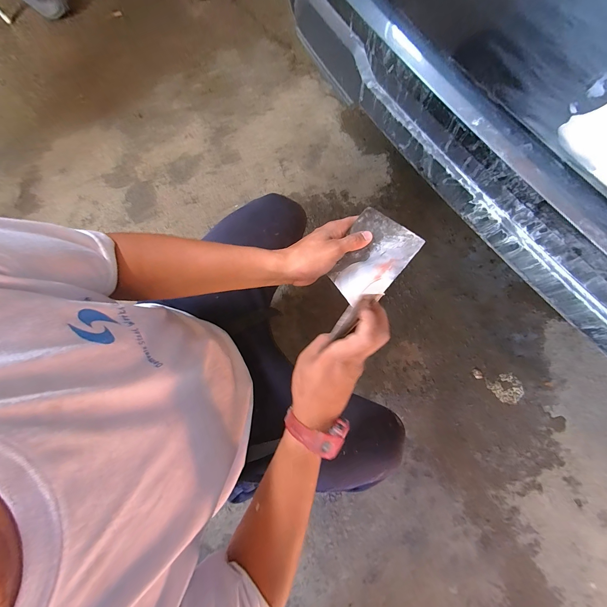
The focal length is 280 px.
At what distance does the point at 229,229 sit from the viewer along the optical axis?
0.585m

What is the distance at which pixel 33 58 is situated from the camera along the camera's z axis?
1106mm

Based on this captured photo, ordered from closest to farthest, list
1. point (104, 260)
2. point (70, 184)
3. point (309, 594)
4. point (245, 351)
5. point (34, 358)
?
point (34, 358) < point (104, 260) < point (245, 351) < point (309, 594) < point (70, 184)

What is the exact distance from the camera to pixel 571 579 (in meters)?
0.730

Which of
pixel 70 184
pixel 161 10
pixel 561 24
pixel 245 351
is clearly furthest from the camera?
pixel 161 10

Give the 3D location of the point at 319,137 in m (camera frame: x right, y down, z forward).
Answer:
(0.061, -0.625, 1.056)

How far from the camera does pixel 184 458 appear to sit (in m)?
0.301

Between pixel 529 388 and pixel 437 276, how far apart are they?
0.425 metres

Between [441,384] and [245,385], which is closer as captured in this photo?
[245,385]

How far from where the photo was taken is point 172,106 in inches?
42.06

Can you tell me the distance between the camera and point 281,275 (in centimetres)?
38.2

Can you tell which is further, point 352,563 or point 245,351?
point 352,563

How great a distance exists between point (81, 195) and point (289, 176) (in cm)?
76.1

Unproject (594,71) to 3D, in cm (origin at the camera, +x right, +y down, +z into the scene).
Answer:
(24.7, -19.7, 23.8)

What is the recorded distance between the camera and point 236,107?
3.511 feet

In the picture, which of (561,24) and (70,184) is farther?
(70,184)

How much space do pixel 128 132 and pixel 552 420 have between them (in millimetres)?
1715

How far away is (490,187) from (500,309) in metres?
0.644

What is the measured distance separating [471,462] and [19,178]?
1.779 metres

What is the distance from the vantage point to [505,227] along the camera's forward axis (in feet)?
1.371

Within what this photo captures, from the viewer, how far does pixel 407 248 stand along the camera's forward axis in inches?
16.39

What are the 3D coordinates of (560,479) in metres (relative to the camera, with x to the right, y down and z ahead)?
(0.718, 0.493, 0.784)

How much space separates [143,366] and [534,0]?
48.7 centimetres
